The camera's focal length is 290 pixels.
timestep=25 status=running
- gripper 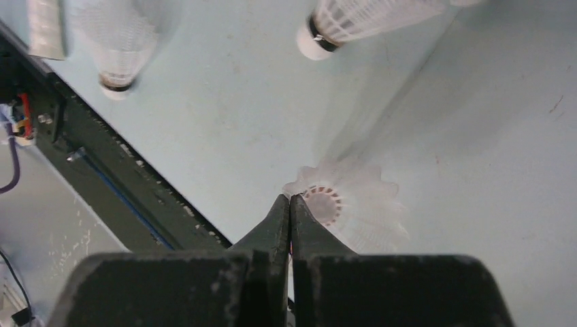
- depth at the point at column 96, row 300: 32 millimetres
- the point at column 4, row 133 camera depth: 430 millimetres
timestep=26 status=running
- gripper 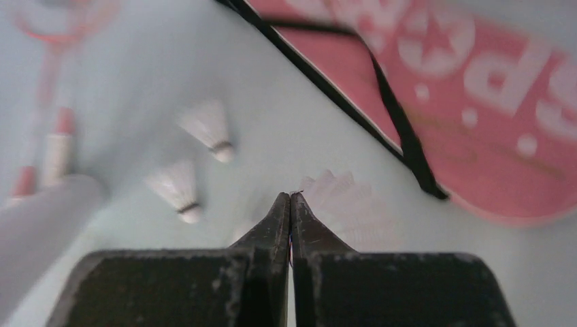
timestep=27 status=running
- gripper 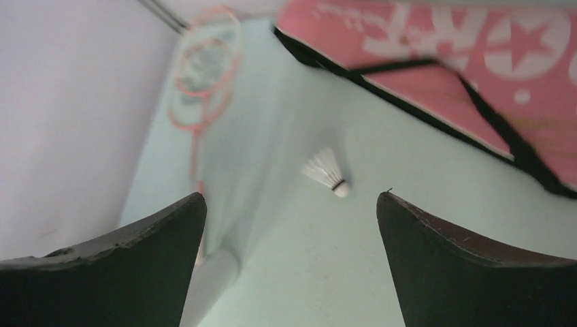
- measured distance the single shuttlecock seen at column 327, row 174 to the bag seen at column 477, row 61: 282 millimetres
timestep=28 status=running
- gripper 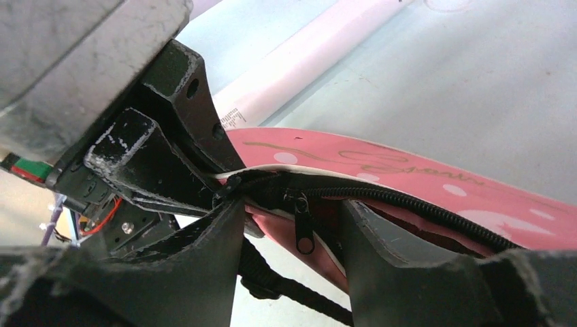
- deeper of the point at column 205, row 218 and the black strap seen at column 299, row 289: the black strap seen at column 299, row 289
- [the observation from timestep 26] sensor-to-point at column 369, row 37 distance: 414 millimetres
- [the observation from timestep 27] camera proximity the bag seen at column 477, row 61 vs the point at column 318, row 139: the bag seen at column 477, row 61
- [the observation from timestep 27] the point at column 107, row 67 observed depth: 691 millimetres
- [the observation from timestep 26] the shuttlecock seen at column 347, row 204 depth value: 379 millimetres
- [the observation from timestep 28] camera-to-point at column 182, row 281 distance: 63 millimetres
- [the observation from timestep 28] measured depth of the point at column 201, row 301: 75 millimetres
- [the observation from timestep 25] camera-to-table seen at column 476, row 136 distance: 168 millimetres
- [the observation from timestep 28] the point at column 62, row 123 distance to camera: 83 millimetres
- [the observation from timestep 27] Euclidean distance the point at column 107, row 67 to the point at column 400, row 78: 658 millimetres
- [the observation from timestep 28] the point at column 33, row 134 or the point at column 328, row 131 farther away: the point at column 328, row 131
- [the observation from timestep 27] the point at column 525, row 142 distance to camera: 374 millimetres
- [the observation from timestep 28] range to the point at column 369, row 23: 417 millimetres
